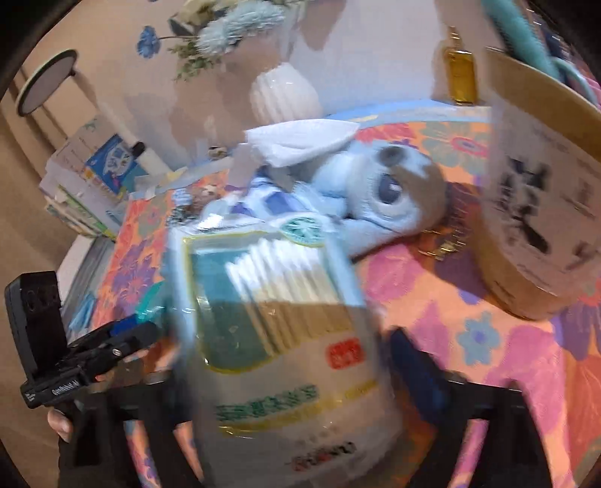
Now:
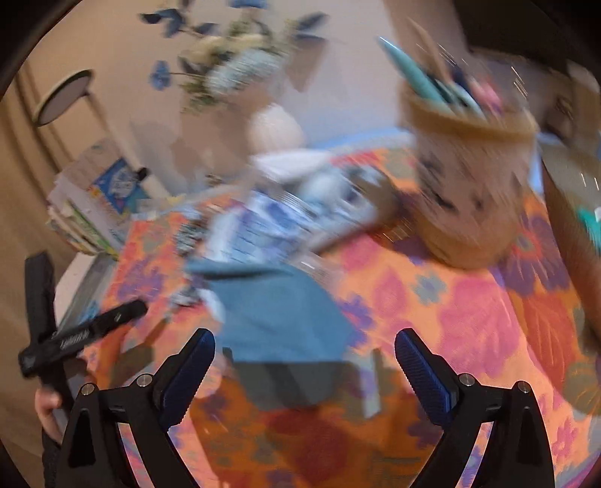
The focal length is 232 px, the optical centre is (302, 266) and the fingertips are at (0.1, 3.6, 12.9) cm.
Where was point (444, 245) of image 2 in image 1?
[511, 286]
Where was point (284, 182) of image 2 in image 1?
[291, 165]
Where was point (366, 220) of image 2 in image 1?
[404, 228]
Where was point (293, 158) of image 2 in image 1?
[303, 131]
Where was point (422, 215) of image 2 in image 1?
[488, 237]
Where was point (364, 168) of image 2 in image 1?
[402, 148]
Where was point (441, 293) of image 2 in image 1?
[493, 350]
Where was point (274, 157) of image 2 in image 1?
[279, 130]
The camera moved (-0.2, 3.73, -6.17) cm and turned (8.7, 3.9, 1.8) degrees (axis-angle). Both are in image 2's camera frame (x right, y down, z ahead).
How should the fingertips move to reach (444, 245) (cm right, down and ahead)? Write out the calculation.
Same point in image 1: (511, 286)
Lens distortion: too large to triangulate
Depth: about 15.0 cm
Right of the camera: about 10.6 cm
Down from the camera: about -1.5 cm
Offset = (right, down, depth) - fingertips = (10.6, -1.5, 15.0) - (0.1, 3.6, 12.9) = (10.5, -5.1, 2.1) cm
Between the fingers? no
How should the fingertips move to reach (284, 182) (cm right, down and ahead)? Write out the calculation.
Same point in image 1: (291, 165)
Lens distortion: small
Corrected for the turn = (291, 165) rotated by (-8.7, -3.9, -1.8) degrees = (274, 205)
Disparity in y = 205 - 182 = 23 px
Pixels from centre = 205 - 266 = -61 px
Depth = (focal length * move down - pixels from centre * move ahead) / disparity = (232 * 3.73 - (-61) * (-6.17)) / 23 = (865.36 - 376.37) / 23 = 488.99 / 23 = 21.3 cm
Right of the camera: about -1.8 cm
Down from the camera: about -8.0 cm
Offset = (right, down, depth) - fingertips = (-1.8, -8.0, 21.3) - (0.1, 3.6, 12.9) = (-1.9, -11.6, 8.4) cm
Between the fingers? no
